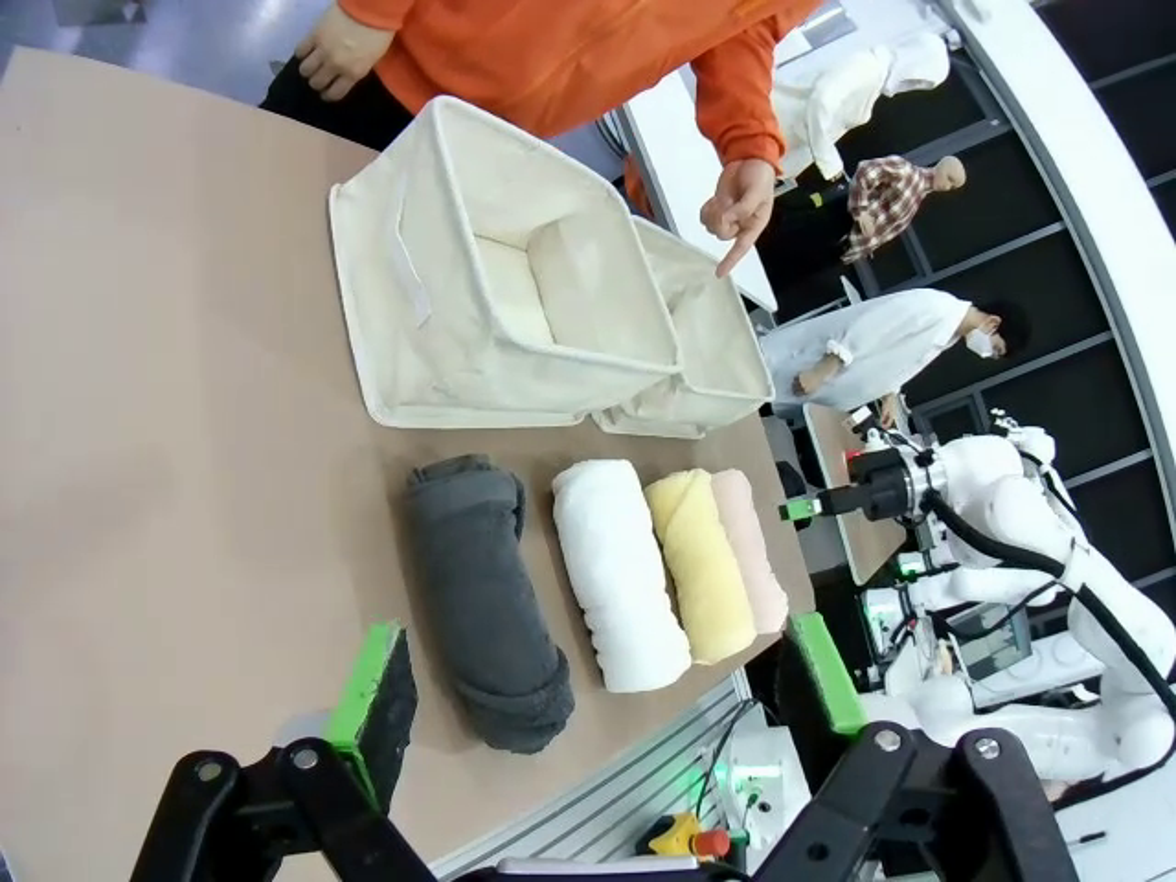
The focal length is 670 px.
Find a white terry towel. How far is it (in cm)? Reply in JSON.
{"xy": [601, 513], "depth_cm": 57.2}
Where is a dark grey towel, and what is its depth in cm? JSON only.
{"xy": [508, 669], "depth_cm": 41.7}
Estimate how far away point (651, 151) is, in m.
1.29
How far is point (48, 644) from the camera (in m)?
0.24
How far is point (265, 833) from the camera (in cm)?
9.5
